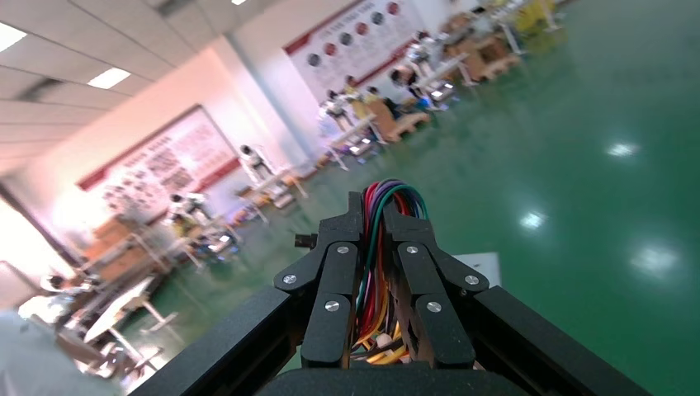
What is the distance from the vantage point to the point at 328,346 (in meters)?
0.08

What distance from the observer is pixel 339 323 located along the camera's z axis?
88 millimetres

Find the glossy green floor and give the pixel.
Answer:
[594, 124]
